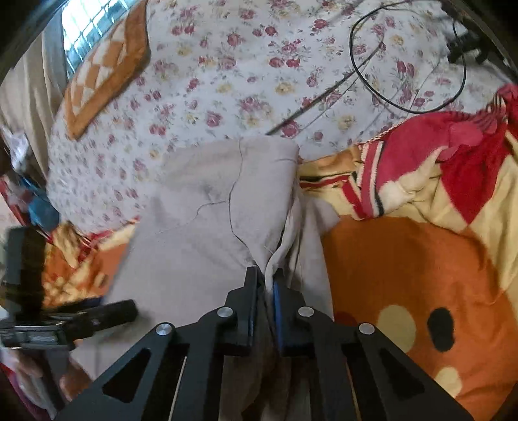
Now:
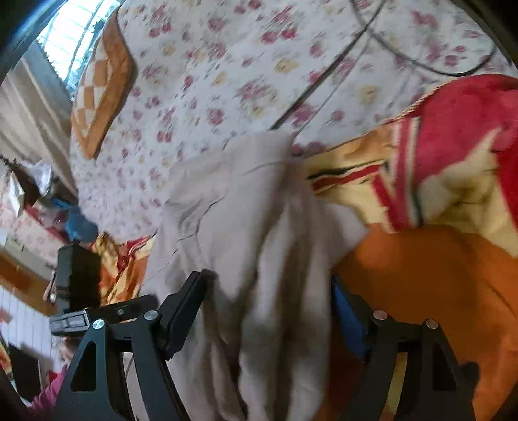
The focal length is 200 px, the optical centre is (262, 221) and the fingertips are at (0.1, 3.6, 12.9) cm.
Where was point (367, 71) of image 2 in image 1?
[348, 104]
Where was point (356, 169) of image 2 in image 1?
[329, 178]
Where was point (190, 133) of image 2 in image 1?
[185, 130]
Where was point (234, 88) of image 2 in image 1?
[236, 99]
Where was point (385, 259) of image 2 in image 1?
[354, 237]
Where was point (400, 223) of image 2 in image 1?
[365, 214]
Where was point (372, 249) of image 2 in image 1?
[343, 231]
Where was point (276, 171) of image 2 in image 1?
[292, 166]
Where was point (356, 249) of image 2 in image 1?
[331, 232]
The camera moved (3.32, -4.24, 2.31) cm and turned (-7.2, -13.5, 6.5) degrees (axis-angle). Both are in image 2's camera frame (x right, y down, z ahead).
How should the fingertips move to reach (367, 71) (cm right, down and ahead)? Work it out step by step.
Match in image 1: (348, 104)
Lens distortion: too large to triangulate
Depth by eye ≈ 14.6 cm
Right of the camera ≈ 11.3 cm
Down from the camera ≈ -16.2 cm
From the fingertips = (right, down, depth) - fingertips = (11.3, -16.2, 14.6) - (0.1, 3.6, 12.9) = (11.2, -19.8, 1.7) cm
Between the fingers? no
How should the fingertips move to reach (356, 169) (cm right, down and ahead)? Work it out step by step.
Match in image 1: (329, 178)
Lens distortion: noticeable, but triangulation still works here
Corrected for the turn = (329, 178) rotated by (7.2, 13.5, -6.5) degrees = (383, 132)
Shift in y = 132 - 169 = -37 px
Pixels from centre = 132 - 221 = -89 px
Depth = (focal length · move down - pixels from centre · move ahead) / shift = (200 · (-4.24) - (-89) · 2.31) / (-37) = (-848 - (-205.59)) / (-37) = -642.41 / (-37) = 17.4 cm
Right of the camera ≈ 9.1 cm
Down from the camera ≈ -5.1 cm
From the fingertips = (right, down, depth) - fingertips = (9.1, -5.1, 17.4) - (0.1, 3.6, 12.9) = (9.0, -8.7, 4.5) cm
Between the fingers? no
